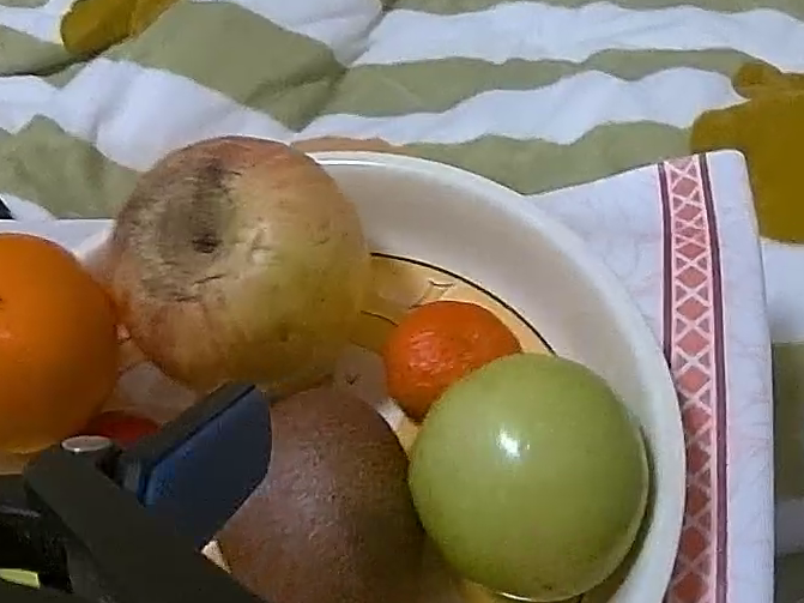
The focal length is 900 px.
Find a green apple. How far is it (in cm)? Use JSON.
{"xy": [533, 475], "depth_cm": 17.9}
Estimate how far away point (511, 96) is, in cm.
55.8
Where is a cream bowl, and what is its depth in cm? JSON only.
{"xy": [562, 284], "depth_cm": 24.3}
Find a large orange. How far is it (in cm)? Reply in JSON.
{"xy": [18, 343], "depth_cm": 19.1}
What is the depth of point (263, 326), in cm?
20.9
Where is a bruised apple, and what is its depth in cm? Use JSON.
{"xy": [246, 259], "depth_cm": 21.1}
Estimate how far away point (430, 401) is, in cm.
21.7
